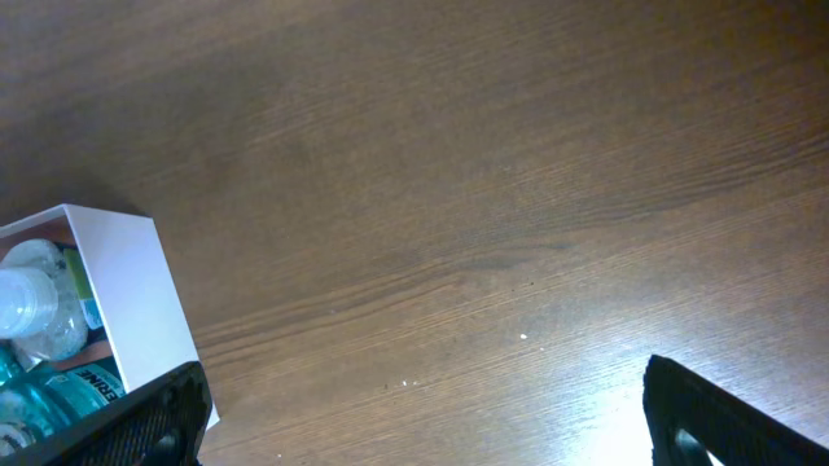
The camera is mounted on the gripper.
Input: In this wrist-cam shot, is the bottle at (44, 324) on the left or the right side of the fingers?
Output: The answer is left.
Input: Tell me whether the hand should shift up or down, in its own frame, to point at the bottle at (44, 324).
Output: Move down.
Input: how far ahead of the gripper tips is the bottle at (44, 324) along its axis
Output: It's 13.7 centimeters.
